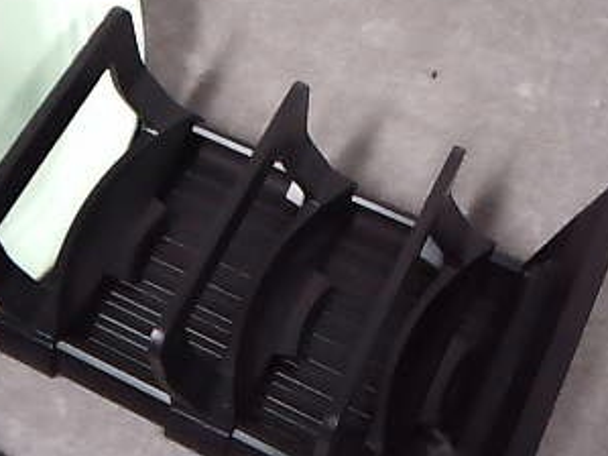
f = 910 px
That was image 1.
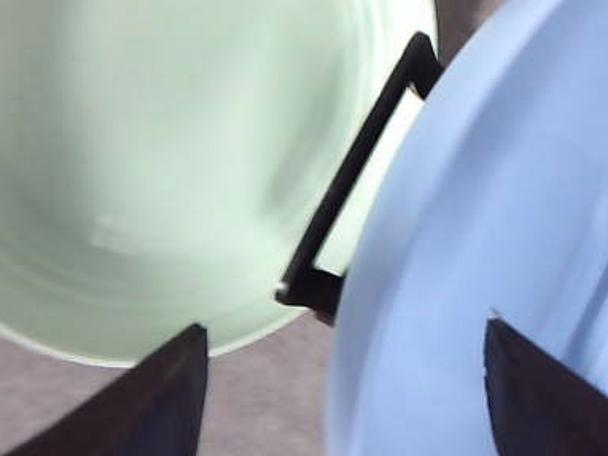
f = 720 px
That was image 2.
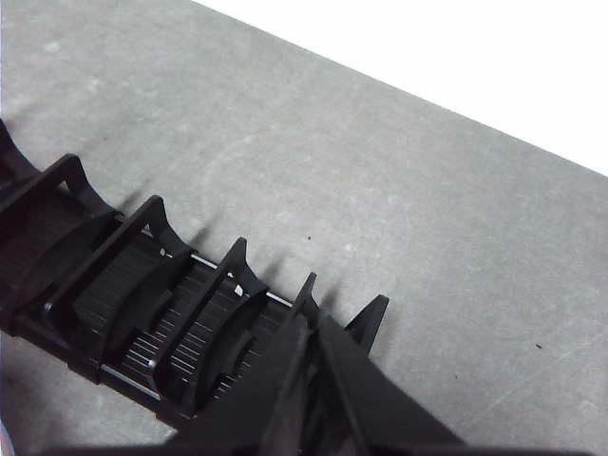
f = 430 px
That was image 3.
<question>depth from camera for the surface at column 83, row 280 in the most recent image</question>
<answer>Approximately 261 millimeters.</answer>
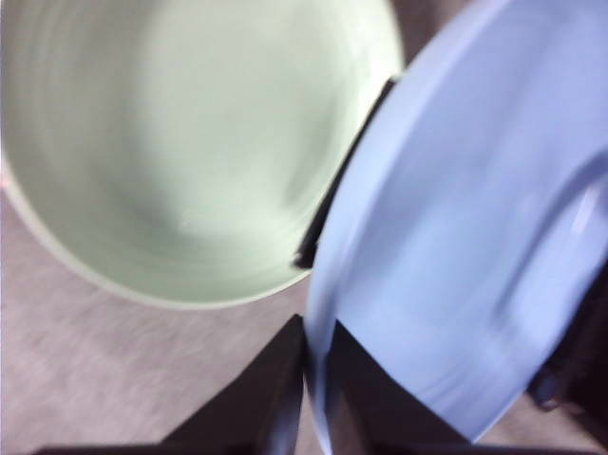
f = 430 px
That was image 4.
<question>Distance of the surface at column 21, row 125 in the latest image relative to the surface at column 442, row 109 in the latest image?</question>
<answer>Approximately 151 millimeters.</answer>
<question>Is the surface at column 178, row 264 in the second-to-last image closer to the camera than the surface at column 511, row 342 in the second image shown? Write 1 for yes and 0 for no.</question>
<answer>0</answer>
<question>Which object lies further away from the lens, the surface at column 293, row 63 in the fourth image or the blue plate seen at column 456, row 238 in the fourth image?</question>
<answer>The surface at column 293, row 63 in the fourth image.</answer>
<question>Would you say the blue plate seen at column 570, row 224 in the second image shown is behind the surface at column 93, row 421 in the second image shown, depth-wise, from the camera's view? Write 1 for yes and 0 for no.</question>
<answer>1</answer>
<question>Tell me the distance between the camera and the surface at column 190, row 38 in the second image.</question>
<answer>Approximately 248 millimeters.</answer>
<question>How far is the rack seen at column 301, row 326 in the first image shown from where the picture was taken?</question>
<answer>Approximately 329 millimeters.</answer>
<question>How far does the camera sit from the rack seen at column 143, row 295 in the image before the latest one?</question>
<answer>Approximately 308 millimeters.</answer>
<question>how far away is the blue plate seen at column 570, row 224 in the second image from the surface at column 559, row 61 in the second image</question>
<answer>Approximately 63 millimeters.</answer>
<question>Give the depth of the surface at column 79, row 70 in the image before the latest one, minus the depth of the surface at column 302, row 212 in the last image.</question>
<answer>230 millimeters.</answer>
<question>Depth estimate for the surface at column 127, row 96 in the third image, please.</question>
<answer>Approximately 469 millimeters.</answer>
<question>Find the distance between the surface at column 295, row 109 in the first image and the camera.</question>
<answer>Approximately 309 millimeters.</answer>
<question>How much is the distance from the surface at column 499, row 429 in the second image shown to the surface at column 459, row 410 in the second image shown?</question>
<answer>Approximately 81 millimeters.</answer>
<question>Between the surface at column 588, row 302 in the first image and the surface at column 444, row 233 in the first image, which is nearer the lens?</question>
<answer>The surface at column 588, row 302 in the first image.</answer>
